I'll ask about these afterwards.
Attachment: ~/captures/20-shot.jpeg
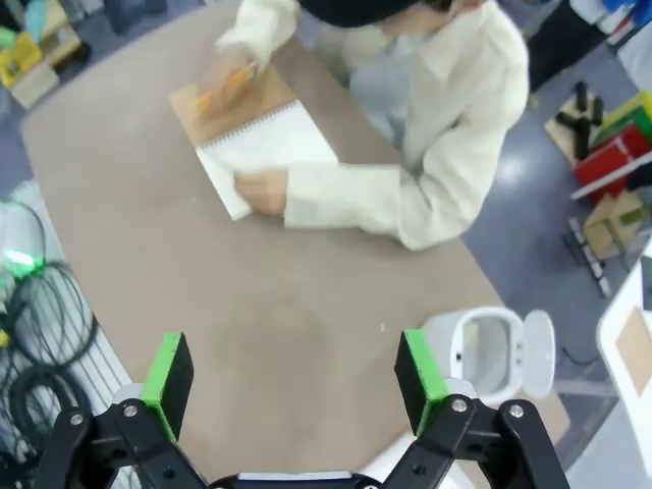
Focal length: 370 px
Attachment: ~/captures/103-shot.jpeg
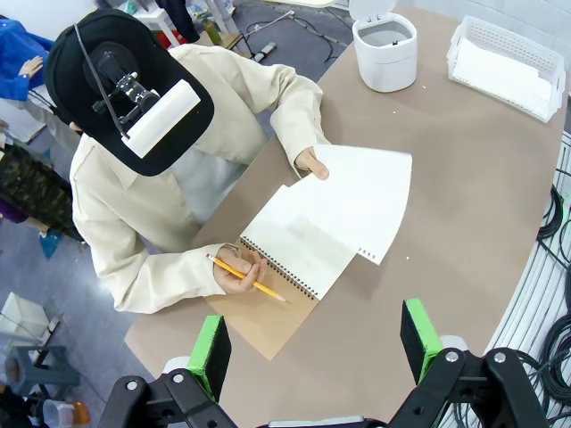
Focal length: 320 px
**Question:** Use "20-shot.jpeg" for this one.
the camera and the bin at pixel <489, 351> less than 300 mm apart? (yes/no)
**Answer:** no

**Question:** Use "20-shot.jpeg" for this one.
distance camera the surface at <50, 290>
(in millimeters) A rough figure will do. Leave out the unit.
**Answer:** 638

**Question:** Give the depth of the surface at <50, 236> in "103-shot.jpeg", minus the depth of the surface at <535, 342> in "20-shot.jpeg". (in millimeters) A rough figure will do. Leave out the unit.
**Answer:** 1447

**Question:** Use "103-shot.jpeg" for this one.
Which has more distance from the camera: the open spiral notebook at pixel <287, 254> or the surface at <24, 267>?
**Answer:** surface at <24, 267>

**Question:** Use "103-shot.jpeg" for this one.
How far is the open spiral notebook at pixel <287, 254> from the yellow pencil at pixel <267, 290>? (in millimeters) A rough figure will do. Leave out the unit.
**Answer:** 83

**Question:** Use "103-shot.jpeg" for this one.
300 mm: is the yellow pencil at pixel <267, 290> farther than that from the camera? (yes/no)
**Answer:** yes

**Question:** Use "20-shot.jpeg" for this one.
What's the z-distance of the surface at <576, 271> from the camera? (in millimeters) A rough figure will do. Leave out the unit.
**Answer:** 1693

